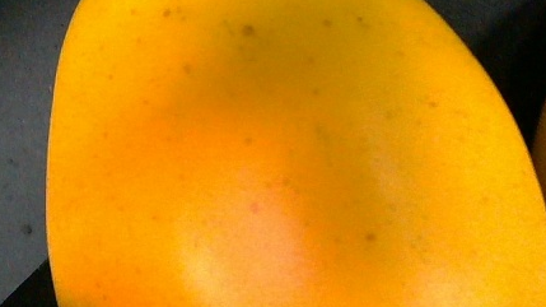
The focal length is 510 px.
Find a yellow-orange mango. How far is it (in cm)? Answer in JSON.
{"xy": [289, 173], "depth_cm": 5.6}
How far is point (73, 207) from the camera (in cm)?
6.6
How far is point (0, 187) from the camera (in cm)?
11.5
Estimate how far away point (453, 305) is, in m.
0.055
